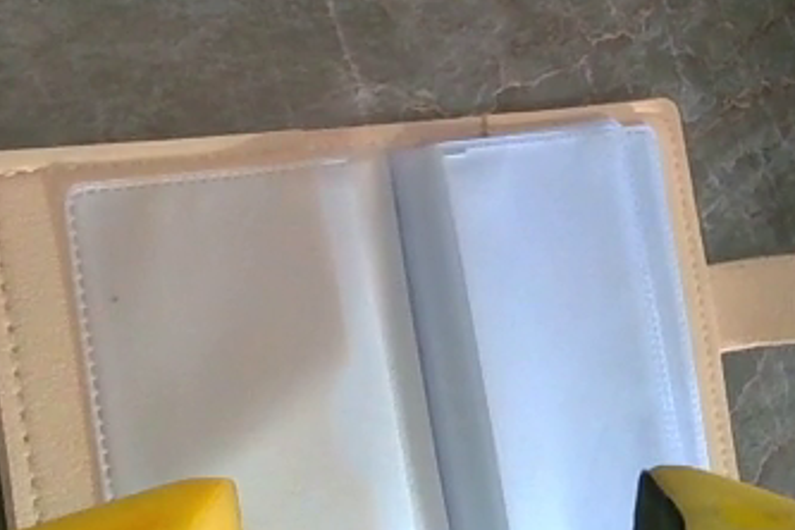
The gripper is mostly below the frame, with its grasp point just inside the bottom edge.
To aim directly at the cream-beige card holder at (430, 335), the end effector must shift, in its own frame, down.
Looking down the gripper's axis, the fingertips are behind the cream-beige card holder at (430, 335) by 7.4 centimetres.
